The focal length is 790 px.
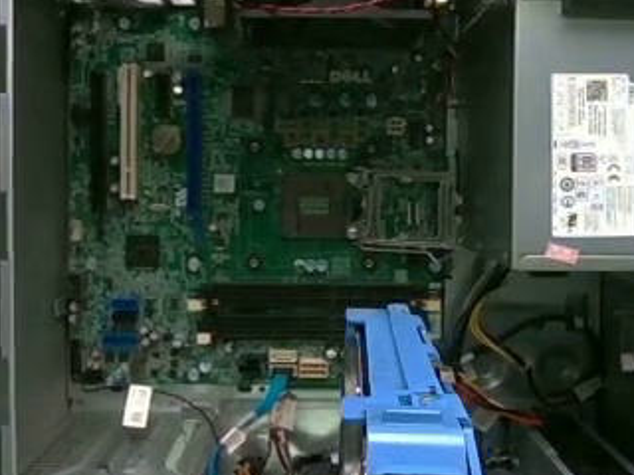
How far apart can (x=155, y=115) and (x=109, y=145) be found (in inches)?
1.37

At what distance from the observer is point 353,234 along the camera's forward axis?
1.668 feet

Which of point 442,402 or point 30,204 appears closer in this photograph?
point 442,402

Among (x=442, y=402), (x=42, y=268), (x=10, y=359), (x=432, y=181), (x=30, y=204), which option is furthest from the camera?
(x=432, y=181)

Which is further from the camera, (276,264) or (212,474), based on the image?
(276,264)

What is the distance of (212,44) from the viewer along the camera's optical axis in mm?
502

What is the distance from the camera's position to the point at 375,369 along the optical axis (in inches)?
8.00

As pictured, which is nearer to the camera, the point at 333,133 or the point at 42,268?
the point at 42,268

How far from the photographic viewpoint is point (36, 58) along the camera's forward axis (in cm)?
42.1

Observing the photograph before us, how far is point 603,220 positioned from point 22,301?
11.77 inches

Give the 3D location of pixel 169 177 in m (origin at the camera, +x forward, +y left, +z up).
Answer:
(0.508, 0.095, 0.039)

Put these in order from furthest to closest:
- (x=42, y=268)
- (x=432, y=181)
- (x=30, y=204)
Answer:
(x=432, y=181)
(x=42, y=268)
(x=30, y=204)

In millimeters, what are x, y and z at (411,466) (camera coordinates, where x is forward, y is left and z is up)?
(136, -16, -39)

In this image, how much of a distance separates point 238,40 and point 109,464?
265 mm

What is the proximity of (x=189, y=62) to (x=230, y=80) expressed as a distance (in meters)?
0.03

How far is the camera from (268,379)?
518 millimetres

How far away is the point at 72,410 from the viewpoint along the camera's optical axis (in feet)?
1.72

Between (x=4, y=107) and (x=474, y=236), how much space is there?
0.26m

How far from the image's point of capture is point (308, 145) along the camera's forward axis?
505mm

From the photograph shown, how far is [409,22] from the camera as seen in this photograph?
1.255 feet

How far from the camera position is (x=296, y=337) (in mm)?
511

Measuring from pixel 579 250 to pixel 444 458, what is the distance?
256 mm

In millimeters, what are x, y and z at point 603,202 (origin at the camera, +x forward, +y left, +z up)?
(368, -137, 17)
